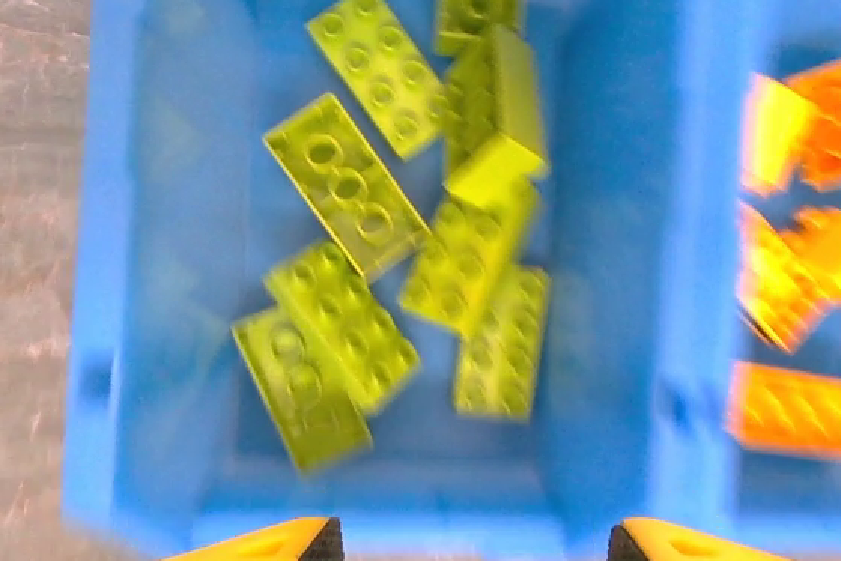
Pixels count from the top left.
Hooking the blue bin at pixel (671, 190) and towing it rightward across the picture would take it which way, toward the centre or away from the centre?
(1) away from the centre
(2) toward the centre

1

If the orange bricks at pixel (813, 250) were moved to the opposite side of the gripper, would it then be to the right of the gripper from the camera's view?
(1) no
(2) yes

1

